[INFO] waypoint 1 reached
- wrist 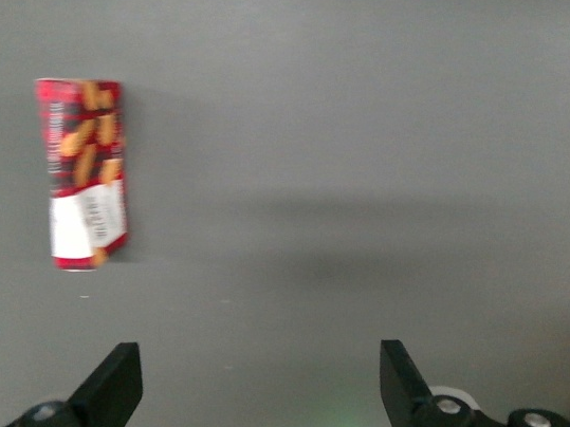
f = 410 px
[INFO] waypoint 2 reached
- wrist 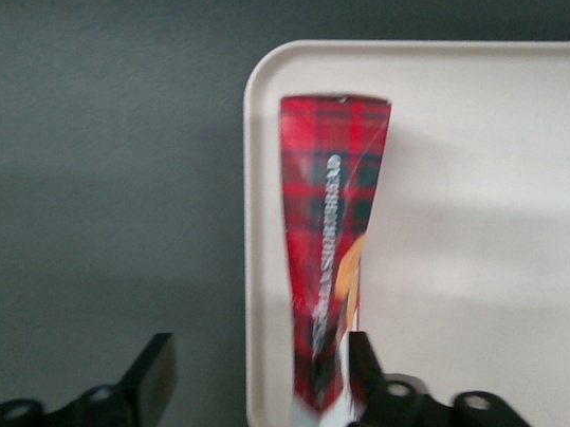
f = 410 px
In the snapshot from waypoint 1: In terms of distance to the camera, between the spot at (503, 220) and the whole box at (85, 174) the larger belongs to the spot at (503, 220).
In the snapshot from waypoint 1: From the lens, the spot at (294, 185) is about 54.2 cm away.
